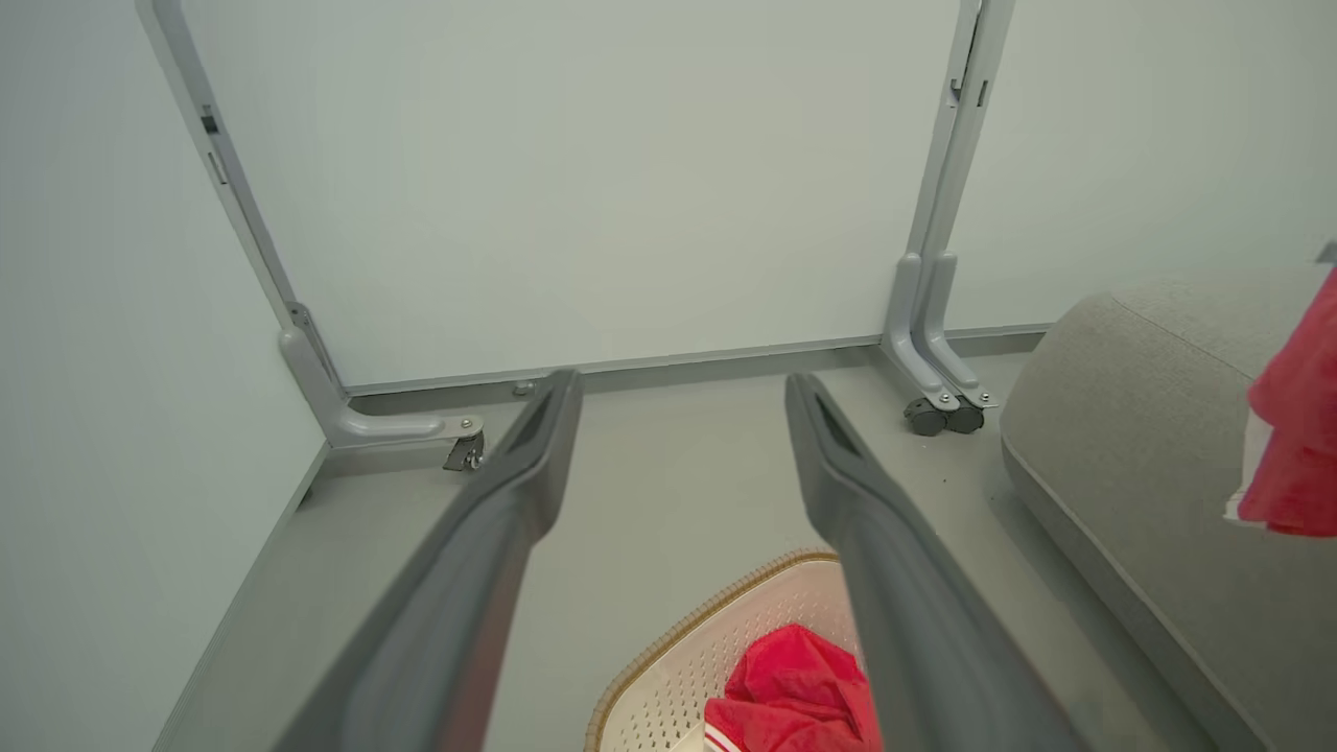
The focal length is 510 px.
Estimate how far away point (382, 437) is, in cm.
71.8
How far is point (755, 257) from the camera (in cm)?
81.1
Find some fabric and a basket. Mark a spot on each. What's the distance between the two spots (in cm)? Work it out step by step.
Fabric: at (1125, 414), depth ≈ 47.9 cm
Basket: at (791, 593), depth ≈ 49.1 cm
Difference across the image ≈ 36.5 cm
Depth difference = 49.1 − 47.9 = 1.2 cm
Total distance = √(difference across the image² + depth difference²) = √(36.5² + 1.2²) = 36.5 cm
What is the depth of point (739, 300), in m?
0.846
